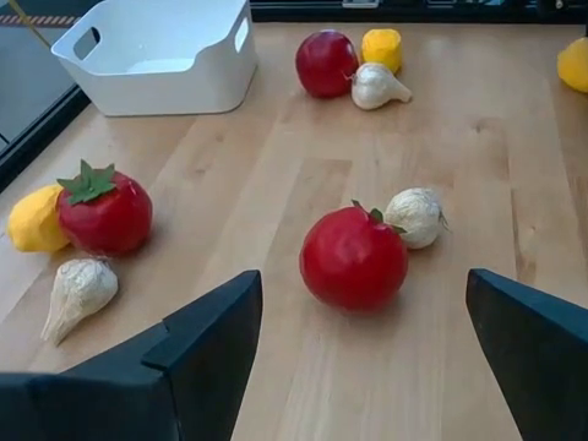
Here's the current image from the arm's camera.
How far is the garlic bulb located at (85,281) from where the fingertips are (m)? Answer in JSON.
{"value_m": 0.25}
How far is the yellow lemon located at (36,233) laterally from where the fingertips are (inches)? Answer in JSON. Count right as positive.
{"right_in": -10}
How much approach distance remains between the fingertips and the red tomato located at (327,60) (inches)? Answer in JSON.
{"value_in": 14}
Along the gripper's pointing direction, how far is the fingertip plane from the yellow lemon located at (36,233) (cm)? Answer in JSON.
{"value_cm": 19}
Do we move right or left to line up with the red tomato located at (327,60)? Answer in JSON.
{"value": "left"}
